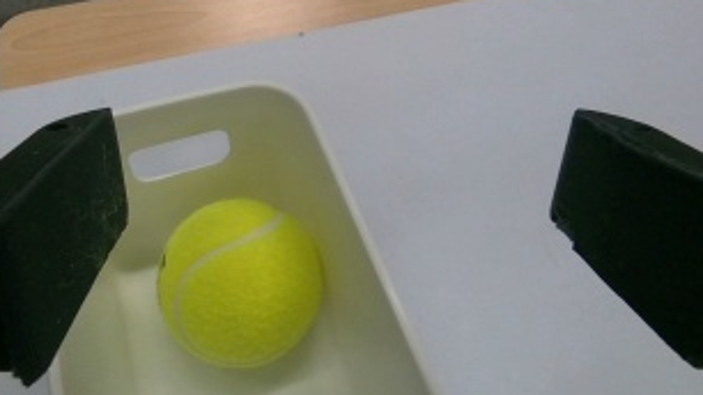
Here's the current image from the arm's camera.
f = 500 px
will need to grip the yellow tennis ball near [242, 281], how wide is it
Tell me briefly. 6.7 cm, roughly.
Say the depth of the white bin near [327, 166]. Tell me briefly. 17.1 cm, roughly.
